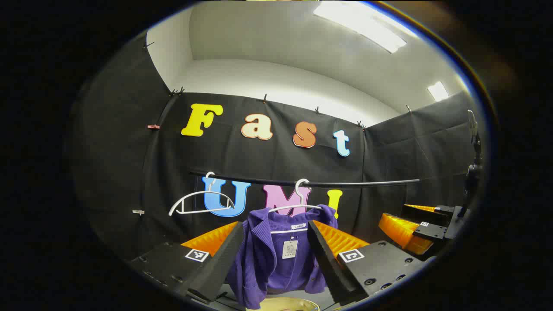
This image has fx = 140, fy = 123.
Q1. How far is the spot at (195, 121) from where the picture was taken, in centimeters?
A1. About 87.9 centimeters.

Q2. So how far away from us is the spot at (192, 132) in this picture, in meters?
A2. About 0.856 meters.

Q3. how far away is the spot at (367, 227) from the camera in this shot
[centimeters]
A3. About 81.1 centimeters.

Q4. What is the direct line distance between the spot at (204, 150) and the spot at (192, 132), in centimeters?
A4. About 19.3 centimeters.

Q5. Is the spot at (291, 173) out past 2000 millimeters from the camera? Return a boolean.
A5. False

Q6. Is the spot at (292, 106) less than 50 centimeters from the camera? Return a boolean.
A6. False

